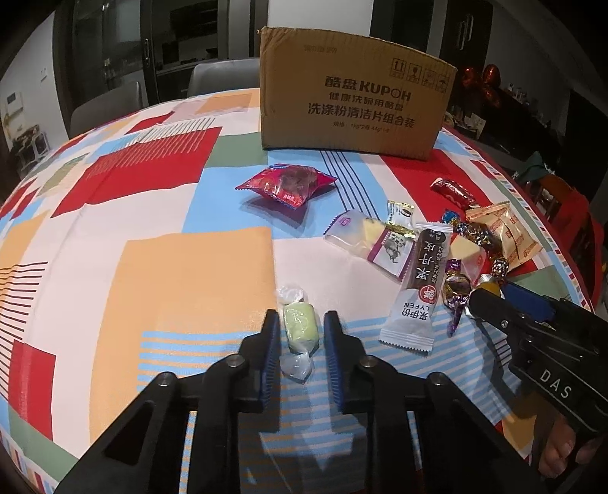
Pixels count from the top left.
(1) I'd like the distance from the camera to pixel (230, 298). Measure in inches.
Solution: 5.3
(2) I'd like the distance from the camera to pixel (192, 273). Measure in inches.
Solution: 5.7
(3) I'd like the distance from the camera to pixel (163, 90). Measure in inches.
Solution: 87.1
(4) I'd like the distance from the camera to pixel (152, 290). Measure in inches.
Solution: 5.2
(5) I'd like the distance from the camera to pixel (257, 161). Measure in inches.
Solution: 9.5
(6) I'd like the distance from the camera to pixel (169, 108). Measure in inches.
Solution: 17.6
